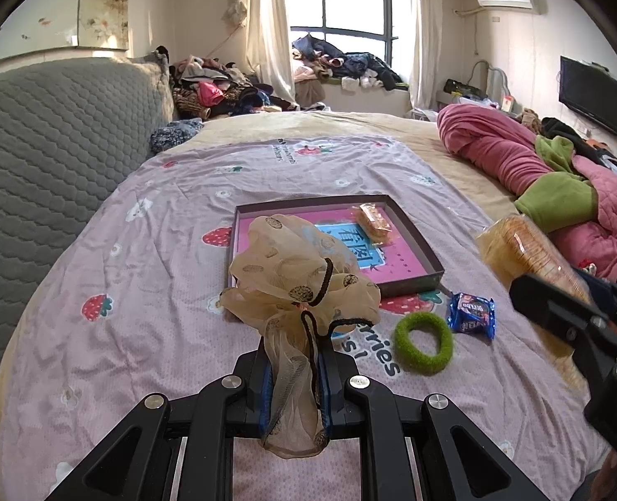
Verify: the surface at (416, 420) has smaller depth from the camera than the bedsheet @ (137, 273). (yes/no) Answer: yes
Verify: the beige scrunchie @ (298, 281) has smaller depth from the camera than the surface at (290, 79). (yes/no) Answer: yes
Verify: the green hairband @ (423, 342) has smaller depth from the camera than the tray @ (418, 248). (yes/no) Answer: yes
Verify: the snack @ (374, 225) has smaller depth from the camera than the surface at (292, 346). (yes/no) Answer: no
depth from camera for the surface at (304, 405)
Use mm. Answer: 79 mm
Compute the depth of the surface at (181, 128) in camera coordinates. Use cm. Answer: 103 cm
